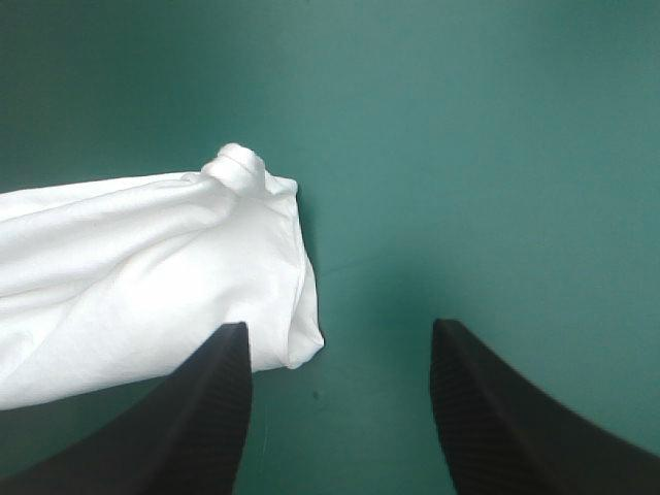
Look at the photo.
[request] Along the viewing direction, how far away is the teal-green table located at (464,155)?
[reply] 30.1 cm
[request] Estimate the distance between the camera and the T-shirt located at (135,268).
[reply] 30.9 cm
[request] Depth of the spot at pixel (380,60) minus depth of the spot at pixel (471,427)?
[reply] 22.6 cm
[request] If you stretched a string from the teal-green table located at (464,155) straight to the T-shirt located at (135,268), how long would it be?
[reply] 20.8 cm
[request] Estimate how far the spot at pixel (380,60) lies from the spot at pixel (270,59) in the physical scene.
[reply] 7.0 cm
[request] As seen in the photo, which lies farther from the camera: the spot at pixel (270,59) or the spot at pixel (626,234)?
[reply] the spot at pixel (270,59)
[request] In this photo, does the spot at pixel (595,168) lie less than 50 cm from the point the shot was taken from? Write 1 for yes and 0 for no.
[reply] 1
